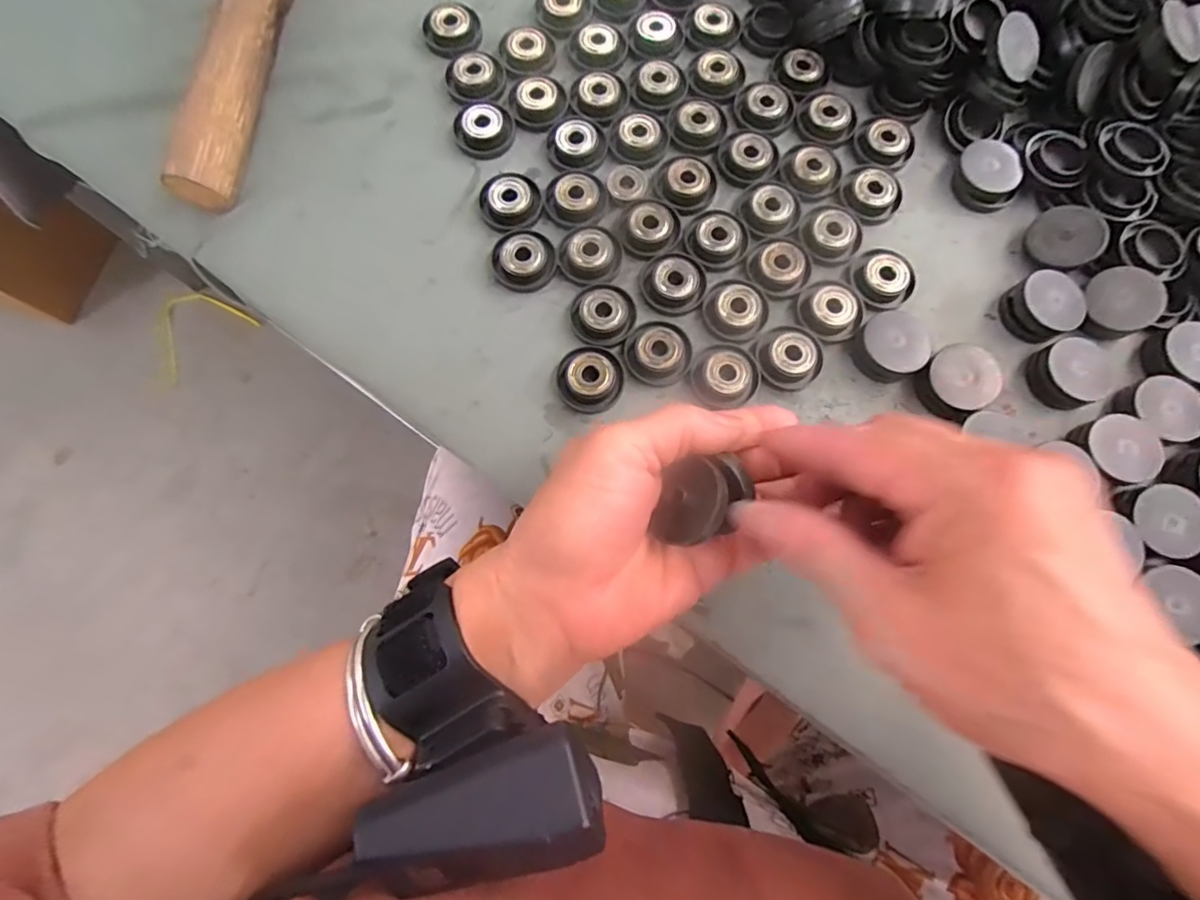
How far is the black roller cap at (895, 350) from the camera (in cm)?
26.9
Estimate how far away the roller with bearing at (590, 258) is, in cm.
28.1
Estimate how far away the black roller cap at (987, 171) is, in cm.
29.4
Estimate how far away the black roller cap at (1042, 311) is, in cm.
27.5
